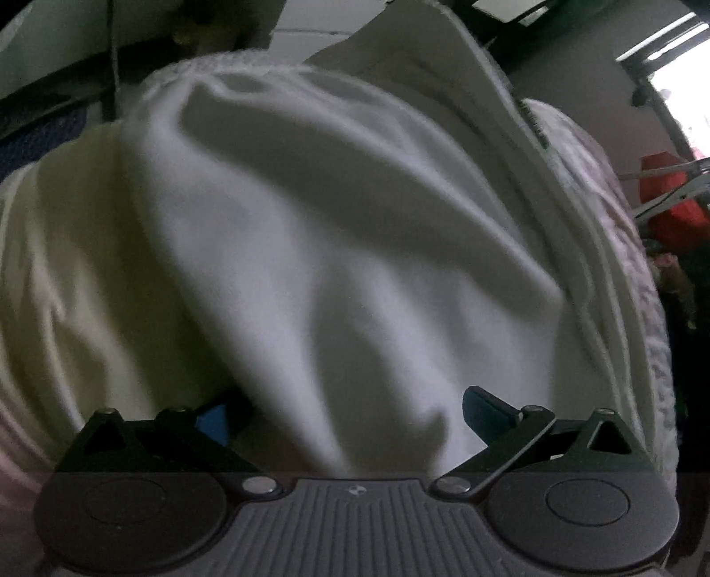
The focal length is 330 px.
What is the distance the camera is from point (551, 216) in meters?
0.253

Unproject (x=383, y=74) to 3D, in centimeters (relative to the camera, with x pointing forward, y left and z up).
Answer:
(25.3, -2.5, 21.8)

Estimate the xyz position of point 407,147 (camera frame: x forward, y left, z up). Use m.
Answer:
(0.201, -0.034, 0.107)

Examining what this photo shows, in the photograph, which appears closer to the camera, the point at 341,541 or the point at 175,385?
the point at 341,541

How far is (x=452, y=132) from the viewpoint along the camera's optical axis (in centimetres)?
25.1

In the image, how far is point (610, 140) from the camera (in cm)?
106.0

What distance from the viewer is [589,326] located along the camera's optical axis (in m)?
0.255

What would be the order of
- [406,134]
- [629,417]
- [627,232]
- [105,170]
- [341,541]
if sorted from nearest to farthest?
[341,541], [105,170], [406,134], [629,417], [627,232]

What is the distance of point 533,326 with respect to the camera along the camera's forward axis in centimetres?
23.2

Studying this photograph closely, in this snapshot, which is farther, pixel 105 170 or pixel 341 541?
pixel 105 170

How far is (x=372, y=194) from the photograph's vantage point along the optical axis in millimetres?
166

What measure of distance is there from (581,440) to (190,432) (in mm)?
106

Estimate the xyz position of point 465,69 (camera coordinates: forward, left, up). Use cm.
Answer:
(23.0, -9.9, 21.5)

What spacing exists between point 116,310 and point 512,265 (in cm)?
23.1

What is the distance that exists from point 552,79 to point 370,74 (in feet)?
5.262

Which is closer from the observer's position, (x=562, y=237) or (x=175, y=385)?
(x=175, y=385)

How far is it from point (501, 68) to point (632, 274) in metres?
1.503

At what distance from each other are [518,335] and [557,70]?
67.67 inches

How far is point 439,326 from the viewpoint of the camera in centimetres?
19.0

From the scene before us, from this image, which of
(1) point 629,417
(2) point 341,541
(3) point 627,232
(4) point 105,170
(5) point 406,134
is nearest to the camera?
(2) point 341,541

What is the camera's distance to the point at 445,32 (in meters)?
0.216

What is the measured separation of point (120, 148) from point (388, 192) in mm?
159

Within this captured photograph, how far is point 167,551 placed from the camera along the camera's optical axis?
3.6 centimetres
